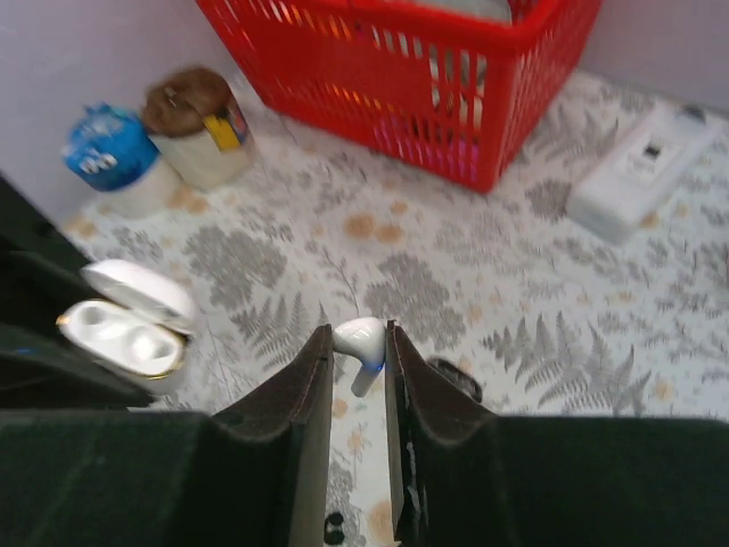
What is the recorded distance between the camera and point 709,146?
0.518m

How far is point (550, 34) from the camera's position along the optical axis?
377mm

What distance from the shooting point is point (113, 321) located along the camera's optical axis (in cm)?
18.7

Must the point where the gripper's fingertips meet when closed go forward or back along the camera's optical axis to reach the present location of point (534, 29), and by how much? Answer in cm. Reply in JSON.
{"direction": "forward", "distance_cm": 16.7}

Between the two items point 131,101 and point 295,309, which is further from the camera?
point 131,101

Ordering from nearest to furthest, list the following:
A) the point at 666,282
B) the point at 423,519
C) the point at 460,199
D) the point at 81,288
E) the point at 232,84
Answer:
the point at 423,519 < the point at 81,288 < the point at 666,282 < the point at 460,199 < the point at 232,84

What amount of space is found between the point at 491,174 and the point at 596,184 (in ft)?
0.358

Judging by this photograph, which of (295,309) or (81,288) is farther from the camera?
(295,309)

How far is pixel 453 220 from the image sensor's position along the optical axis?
21.09 inches

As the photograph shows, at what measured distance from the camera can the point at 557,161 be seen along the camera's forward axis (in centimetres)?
54.8

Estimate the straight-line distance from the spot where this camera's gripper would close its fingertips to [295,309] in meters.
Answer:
0.380

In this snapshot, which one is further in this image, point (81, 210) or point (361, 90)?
point (81, 210)

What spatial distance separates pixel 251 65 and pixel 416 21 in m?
0.320

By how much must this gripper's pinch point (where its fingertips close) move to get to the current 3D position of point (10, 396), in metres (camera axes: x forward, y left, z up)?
(0.055, 0.162, -0.035)

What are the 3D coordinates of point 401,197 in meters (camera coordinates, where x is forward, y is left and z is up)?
(0.567, -0.046, 0.102)

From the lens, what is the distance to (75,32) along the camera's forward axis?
59.4cm

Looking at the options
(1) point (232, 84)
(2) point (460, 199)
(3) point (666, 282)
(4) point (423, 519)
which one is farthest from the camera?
(1) point (232, 84)

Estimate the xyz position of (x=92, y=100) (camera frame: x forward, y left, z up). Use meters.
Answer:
(0.653, 0.401, 0.262)

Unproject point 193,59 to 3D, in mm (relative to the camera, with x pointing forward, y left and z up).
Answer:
(734, 284, 362)

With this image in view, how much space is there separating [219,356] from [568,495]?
0.518 metres

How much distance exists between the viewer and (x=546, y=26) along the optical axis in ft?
1.074

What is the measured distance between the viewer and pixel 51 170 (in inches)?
25.97

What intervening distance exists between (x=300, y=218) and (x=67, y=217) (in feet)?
1.235

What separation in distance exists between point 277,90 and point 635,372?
54.5cm

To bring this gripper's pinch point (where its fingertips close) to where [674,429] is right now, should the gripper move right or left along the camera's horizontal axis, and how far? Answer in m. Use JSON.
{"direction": "right", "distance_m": 0.025}

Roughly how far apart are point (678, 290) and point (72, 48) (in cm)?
79.9

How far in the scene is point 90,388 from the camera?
0.186 m
